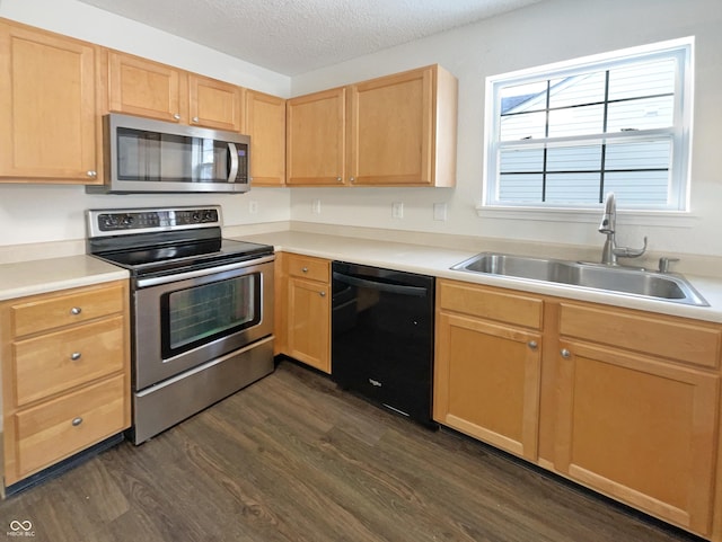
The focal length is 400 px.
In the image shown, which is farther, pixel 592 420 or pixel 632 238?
pixel 632 238

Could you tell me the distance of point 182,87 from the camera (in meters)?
2.40

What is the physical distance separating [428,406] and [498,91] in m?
1.92

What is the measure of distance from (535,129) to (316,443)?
2.18 m

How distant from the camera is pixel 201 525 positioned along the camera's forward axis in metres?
1.53

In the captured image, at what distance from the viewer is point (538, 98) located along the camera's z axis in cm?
237

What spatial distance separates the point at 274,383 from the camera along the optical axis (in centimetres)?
263

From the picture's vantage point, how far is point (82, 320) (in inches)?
69.4

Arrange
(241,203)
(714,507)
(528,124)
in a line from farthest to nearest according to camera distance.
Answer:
(241,203) → (528,124) → (714,507)

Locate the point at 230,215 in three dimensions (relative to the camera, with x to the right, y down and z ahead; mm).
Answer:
(-1018, -432, 3117)

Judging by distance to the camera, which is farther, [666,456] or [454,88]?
[454,88]

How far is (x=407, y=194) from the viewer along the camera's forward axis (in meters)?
2.86

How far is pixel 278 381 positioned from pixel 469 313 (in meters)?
1.42

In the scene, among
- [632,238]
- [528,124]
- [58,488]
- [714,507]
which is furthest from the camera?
[528,124]

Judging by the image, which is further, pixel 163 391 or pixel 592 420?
pixel 163 391

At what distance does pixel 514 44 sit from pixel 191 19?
1.92m

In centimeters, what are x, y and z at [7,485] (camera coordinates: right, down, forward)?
(-143, 87, 161)

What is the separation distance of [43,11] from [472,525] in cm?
316

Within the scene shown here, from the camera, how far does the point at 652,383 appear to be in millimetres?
1462

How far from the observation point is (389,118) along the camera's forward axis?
248cm

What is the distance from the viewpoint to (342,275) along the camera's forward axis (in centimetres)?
239

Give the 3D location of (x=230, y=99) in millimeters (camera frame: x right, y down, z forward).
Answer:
(-878, -1155, 2689)

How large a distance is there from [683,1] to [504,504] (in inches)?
93.5
